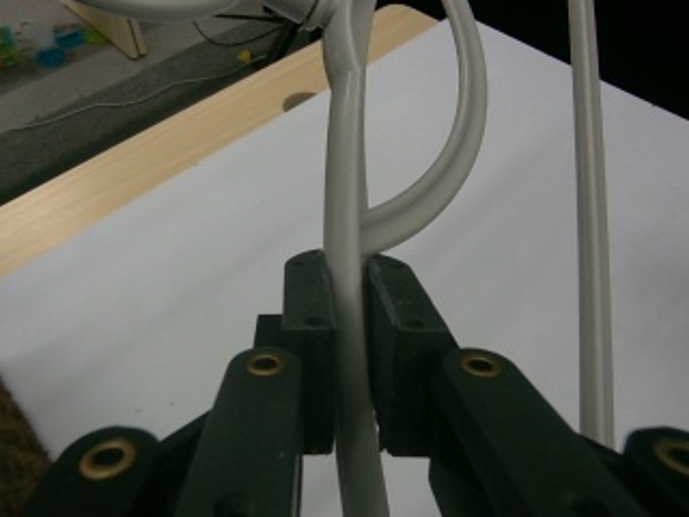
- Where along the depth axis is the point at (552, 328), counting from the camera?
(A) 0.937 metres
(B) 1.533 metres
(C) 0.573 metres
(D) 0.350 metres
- D
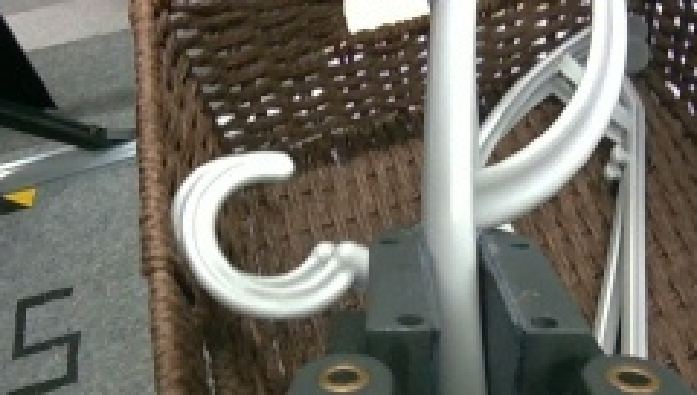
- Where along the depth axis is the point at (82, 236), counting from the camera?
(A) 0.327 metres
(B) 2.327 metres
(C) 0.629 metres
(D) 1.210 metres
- D
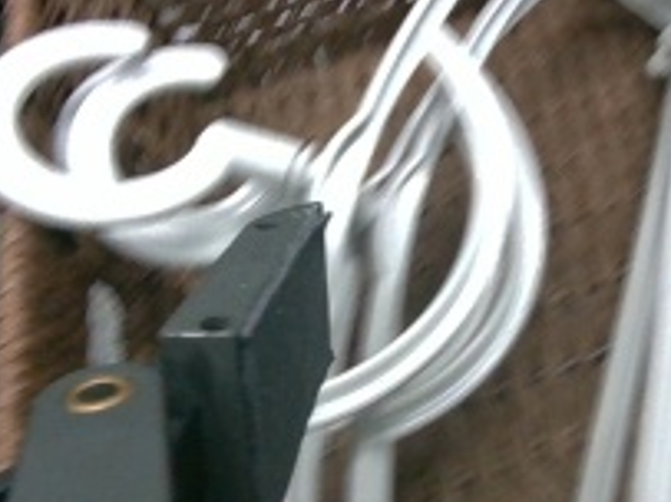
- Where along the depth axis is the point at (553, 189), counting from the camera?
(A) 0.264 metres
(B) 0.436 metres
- A
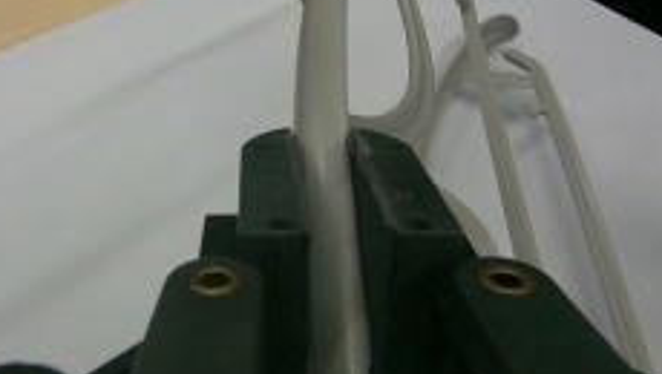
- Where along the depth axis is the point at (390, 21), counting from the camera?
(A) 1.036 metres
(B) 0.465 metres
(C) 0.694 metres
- B
